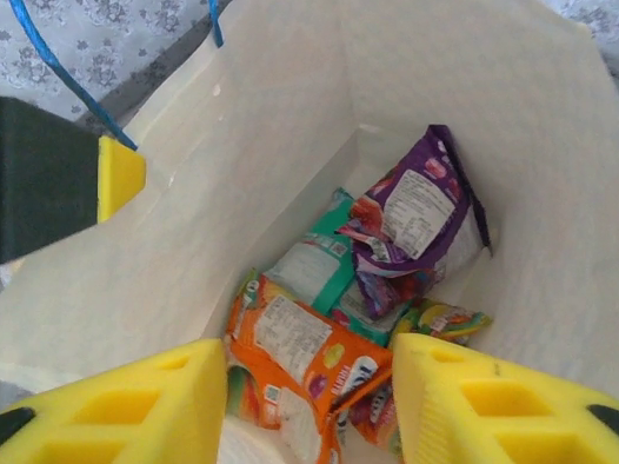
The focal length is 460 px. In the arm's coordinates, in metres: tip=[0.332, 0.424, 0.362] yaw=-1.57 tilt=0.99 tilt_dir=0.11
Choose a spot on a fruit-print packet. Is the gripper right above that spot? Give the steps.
Fruit-print packet: at (310, 366)
Where the gripper would land: (371, 428)
Gap right in the picture ≈ -0.039 m
Gap up in the picture ≈ 0.039 m
Picture right, in the arm's axes = (cos(yaw), sin(yaw)) = (cos(-1.57), sin(-1.57)) = (0.001, -1.000)
Picture up, in the arm's axes = (-sin(yaw), cos(yaw)) = (1.000, 0.001)
Move = gap right × picture right + gap up × picture up = -0.039 × (0.001, -1.000) + 0.039 × (1.000, 0.001) = (0.039, 0.039) m
Goal = tip + move = (0.332, 0.424) + (0.039, 0.039) = (0.371, 0.463) m
Length of the move = √(0.039² + 0.039²) = 0.055 m
Lined up (within 0.02 m)? 0.055 ≥ 0.02, so no
